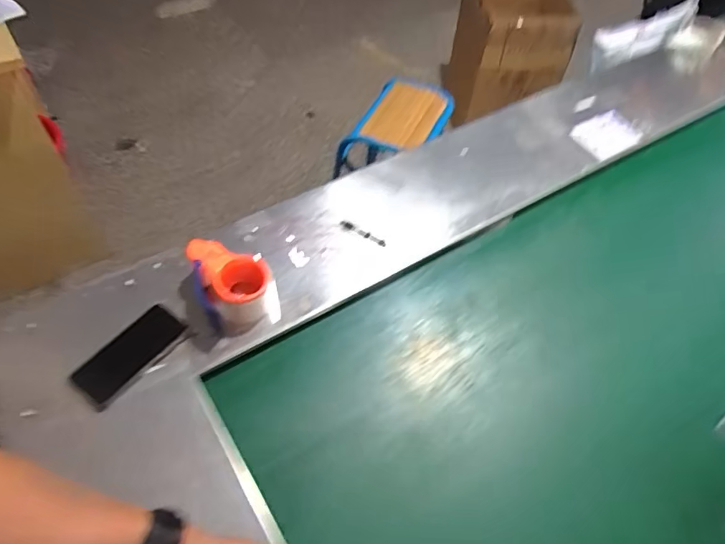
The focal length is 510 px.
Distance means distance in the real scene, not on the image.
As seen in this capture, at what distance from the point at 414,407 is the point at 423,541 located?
0.598 feet

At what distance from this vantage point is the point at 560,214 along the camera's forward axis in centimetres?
102.7

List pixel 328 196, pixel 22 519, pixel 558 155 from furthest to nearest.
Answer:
pixel 558 155 → pixel 328 196 → pixel 22 519

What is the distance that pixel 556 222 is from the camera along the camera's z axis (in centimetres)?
101.6

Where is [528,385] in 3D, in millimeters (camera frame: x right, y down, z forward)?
(269, 182, 819)

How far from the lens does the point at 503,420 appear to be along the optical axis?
776mm

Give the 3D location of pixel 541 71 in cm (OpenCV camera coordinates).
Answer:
(67.4, -75.6, 191.2)

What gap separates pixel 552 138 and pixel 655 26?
32.12 inches

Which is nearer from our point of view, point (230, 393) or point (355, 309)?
point (230, 393)

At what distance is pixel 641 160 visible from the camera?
114.2 centimetres

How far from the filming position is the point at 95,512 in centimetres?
45.4

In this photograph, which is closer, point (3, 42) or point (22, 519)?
point (22, 519)

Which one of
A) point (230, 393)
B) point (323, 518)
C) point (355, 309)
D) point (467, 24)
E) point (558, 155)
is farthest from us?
point (467, 24)

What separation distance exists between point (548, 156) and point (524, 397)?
565 mm

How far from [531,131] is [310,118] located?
1.28m

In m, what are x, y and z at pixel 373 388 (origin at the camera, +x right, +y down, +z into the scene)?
(0.017, 0.182, 0.799)

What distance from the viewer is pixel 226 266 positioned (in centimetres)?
82.5

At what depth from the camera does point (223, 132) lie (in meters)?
2.22

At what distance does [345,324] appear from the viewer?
868 mm

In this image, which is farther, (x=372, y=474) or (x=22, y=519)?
(x=372, y=474)

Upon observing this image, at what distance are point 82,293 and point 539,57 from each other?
1721mm

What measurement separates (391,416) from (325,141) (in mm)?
1631

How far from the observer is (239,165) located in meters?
2.00
